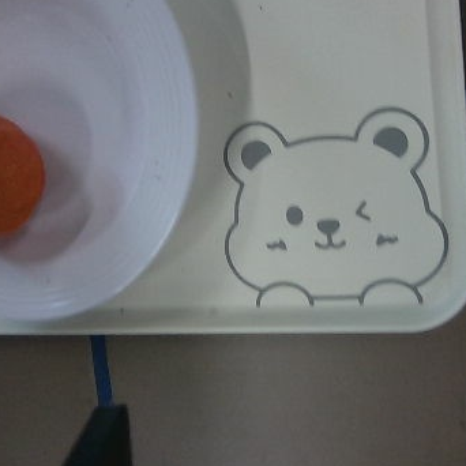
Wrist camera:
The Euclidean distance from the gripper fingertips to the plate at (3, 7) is two hundred eighty-eight millimetres.
